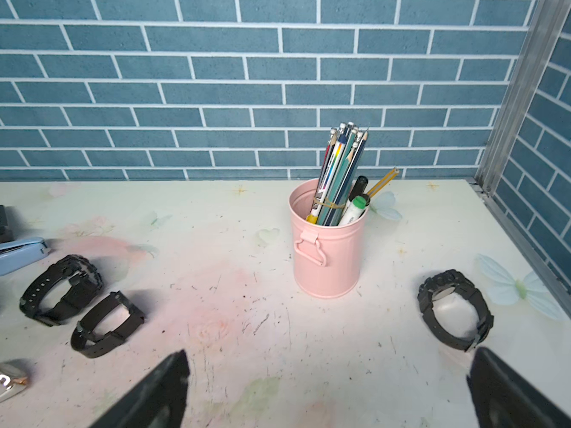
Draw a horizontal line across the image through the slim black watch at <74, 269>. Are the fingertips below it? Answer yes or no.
Yes.
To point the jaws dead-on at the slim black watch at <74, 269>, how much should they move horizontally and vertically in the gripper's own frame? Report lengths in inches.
left: 11.8 / down: 5.4
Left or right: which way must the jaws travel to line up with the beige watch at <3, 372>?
left
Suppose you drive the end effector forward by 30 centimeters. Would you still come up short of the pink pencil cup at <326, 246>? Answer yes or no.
No.
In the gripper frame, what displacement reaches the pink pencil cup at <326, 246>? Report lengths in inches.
right: 0.2 / down: 4.0 / forward: 8.1
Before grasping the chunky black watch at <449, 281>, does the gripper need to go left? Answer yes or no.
No.
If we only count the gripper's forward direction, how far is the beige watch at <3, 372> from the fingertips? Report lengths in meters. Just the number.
0.125
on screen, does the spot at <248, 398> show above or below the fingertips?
Below.
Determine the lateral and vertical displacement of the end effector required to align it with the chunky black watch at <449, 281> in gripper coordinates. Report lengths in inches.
right: 5.9 / down: 5.9
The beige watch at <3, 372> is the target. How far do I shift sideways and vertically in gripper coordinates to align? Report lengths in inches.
left: 13.1 / down: 7.7
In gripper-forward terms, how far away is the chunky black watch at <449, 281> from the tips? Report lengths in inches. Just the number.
8.1
